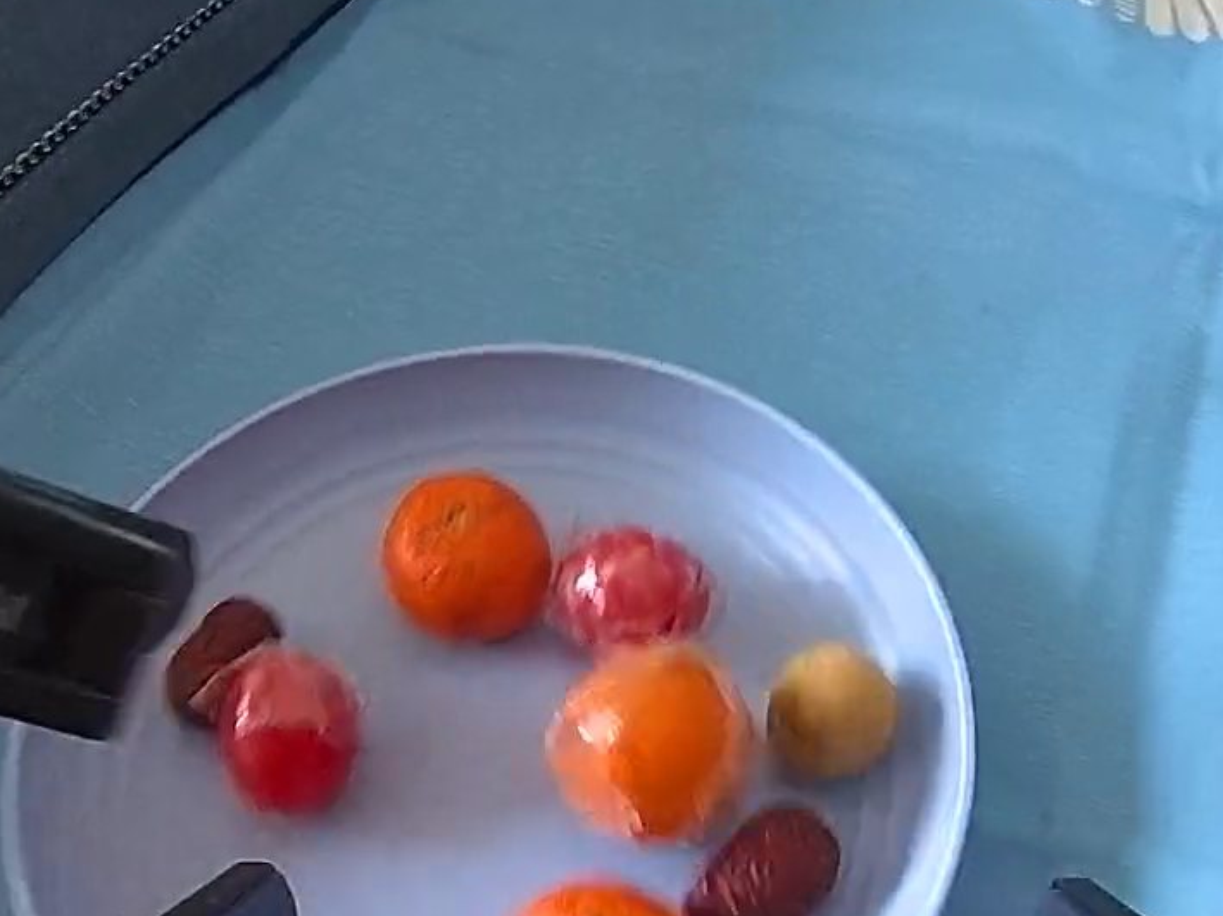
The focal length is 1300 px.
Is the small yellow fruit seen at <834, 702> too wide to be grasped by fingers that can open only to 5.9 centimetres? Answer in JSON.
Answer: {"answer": false}
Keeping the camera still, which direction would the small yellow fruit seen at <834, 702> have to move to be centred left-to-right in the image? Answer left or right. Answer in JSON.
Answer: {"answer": "left"}
